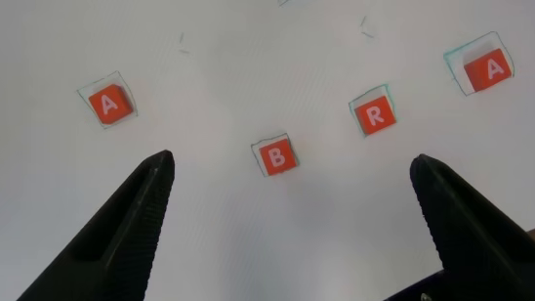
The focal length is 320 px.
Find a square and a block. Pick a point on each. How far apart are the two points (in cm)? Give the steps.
Square: pixel (468, 54), depth ≈ 31.6 cm
Block: pixel (487, 69), depth ≈ 30.3 cm
Difference in the image plane ≈ 2.3 cm
Depth difference = 31.6 − 30.3 = 1.3 cm
Straight-line distance = √(difference in the image plane² + depth difference²) = √(2.3² + 1.3²) = 2.6 cm
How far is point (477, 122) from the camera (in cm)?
32.2
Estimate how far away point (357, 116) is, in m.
0.321
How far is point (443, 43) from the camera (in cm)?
31.5
